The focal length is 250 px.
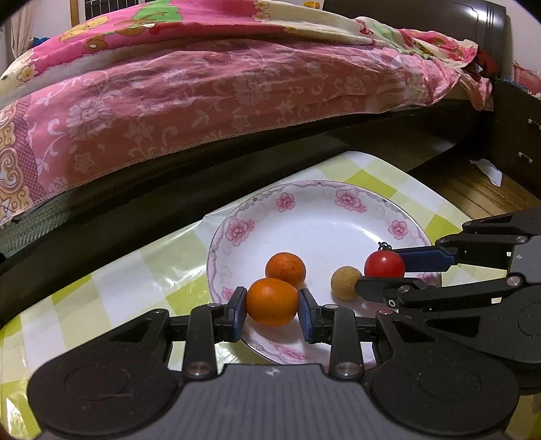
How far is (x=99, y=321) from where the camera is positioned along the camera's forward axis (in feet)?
0.549

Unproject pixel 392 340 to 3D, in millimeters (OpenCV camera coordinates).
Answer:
(38, 34, 68)

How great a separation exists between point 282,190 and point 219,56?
0.515ft

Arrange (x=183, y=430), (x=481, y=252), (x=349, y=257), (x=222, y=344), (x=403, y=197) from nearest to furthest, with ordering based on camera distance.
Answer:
1. (x=183, y=430)
2. (x=481, y=252)
3. (x=222, y=344)
4. (x=349, y=257)
5. (x=403, y=197)

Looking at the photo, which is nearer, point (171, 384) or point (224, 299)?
point (171, 384)

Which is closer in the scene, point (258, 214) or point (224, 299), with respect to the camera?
point (224, 299)

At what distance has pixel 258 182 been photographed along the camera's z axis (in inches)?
10.86

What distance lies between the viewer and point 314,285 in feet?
0.630

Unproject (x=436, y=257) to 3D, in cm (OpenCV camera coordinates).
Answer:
(10.8, 1.5, 13.9)

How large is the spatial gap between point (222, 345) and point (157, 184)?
6.06 inches

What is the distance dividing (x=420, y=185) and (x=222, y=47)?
0.958 ft

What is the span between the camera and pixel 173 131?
0.202 m

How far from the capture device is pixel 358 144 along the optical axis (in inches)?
13.57

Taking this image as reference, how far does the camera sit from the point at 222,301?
15.8cm

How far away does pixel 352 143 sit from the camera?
0.336 metres

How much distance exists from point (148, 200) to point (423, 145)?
583mm

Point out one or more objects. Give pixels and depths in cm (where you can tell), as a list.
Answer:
- dark cabinet (517, 135)
- pink floral quilt (209, 91): 20.3 cm
- white plate (314, 217): 24.0 cm
- orange (272, 301): 13.5 cm
- wooden floor (473, 190): 75.9 cm
- small tan fruit (345, 282): 17.4 cm

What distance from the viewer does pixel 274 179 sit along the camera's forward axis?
0.288m
